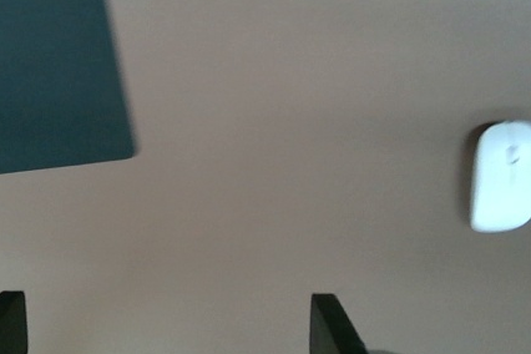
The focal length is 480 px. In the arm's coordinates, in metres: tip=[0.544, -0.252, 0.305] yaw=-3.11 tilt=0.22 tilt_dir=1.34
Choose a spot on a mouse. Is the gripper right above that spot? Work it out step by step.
Mouse: pixel (511, 152)
Spot straight below the gripper: (206, 103)
Error right in the image ≈ 0.281 m
Error up in the image ≈ -0.041 m
Image right, in the arm's axes = (cos(yaw), sin(yaw)) = (cos(-3.11), sin(-3.11)) = (-1.000, -0.032)
Image up, in the arm's axes = (-sin(yaw), cos(yaw)) = (0.032, -1.000)
Move = error right * image right + error up * image up = 0.281 * (-1.000, -0.032) + (-0.041) * (0.032, -1.000) = (-0.282, 0.032) m
Target = tip + move = (0.544, -0.252) + (-0.282, 0.032) = (0.262, -0.220) m
Length of the move = sqrt((-0.282)^2 + 0.032^2) = 0.284 m
Lined up (within 0.02 m)? 0.284 >= 0.02, so no
